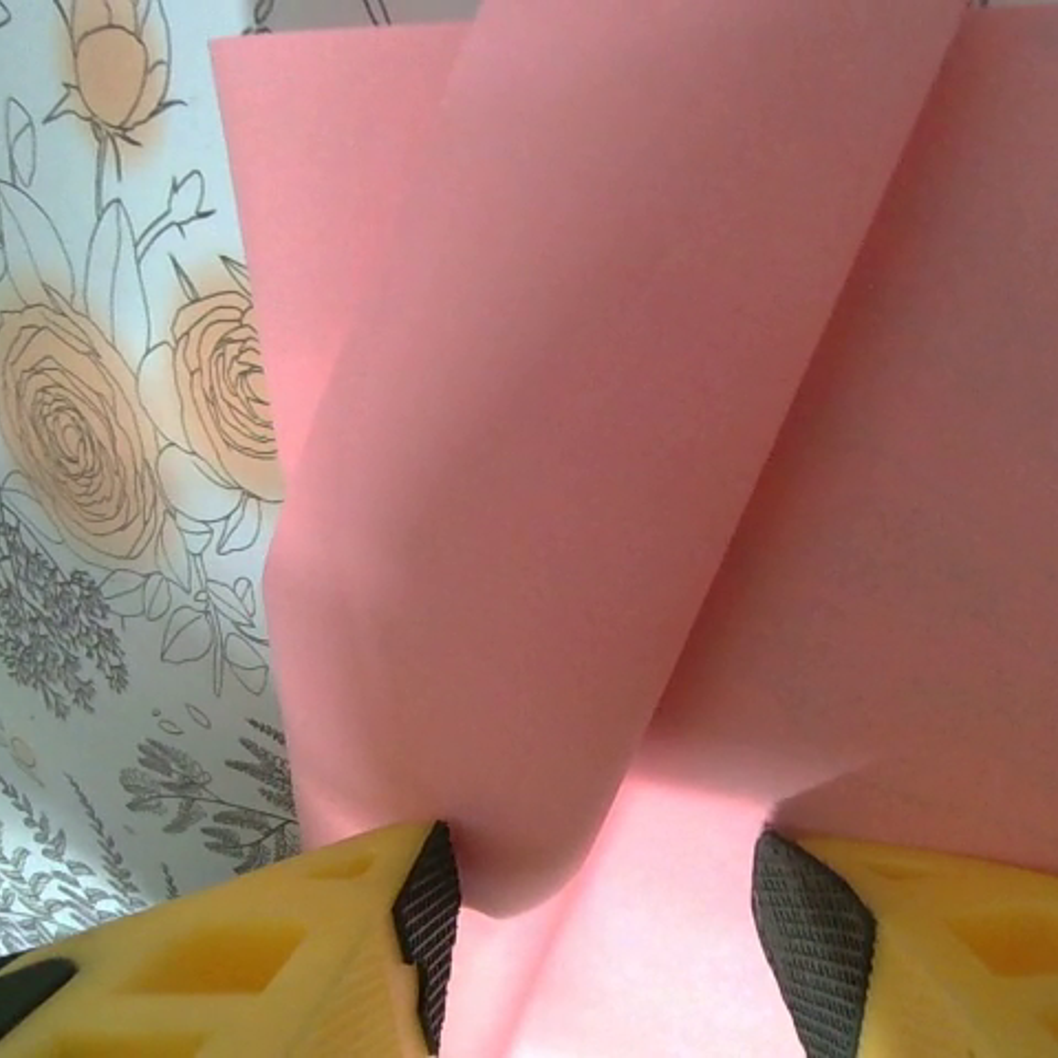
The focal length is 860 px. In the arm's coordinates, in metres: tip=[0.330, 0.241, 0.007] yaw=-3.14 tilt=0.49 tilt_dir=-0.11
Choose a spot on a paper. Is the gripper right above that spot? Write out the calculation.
Paper: at (1010, 618)
Spot straight below the gripper: (654, 828)
Error right in the picture ≈ 0.033 m
Error up in the picture ≈ 0.035 m
Picture right, in the arm's axes = (cos(yaw), sin(yaw)) = (cos(-3.14), sin(-3.14)) = (-1.000, -0.002)
Picture up, in the arm's axes = (-sin(yaw), cos(yaw)) = (0.002, -1.000)
Move = error right * picture right + error up * picture up = 0.033 * (-1.000, -0.002) + 0.035 * (0.002, -1.000) = (-0.033, -0.035) m
Goal = tip + move = (0.330, 0.241) + (-0.033, -0.035) = (0.297, 0.206) m
Length of the move = sqrt((-0.033)^2 + (-0.035)^2) = 0.048 m
Lined up (within 0.02 m)? 0.048 >= 0.02, so no
